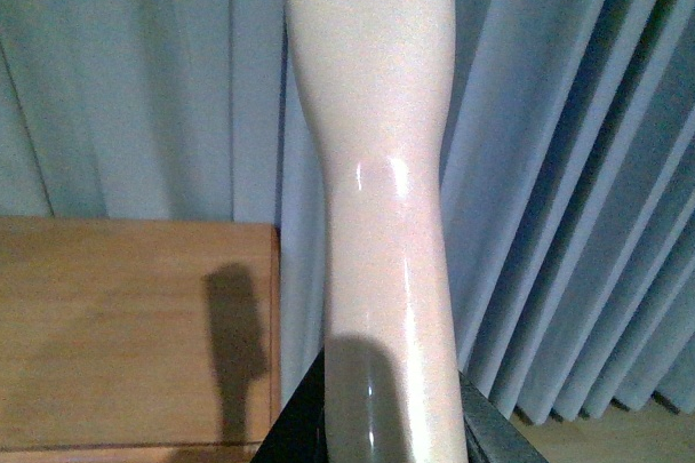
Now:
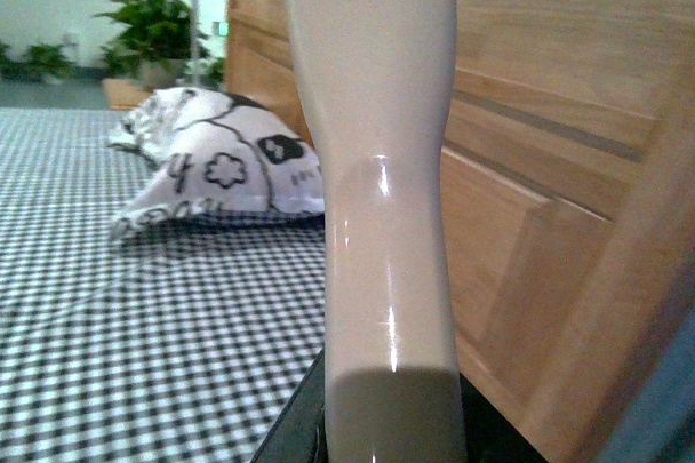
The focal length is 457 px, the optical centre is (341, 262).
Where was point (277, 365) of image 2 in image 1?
hidden
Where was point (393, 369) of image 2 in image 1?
moved
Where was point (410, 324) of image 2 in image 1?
moved
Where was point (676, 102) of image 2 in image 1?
out of view
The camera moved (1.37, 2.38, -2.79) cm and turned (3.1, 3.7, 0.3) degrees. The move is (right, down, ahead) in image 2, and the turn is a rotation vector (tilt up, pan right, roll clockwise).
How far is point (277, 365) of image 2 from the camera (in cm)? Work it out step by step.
In image 1: hidden, so can't triangulate
Depth by eye: about 54.8 cm
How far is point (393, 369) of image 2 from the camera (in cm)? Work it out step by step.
In image 1: it moved, so can't triangulate
Depth by eye: about 7.2 cm
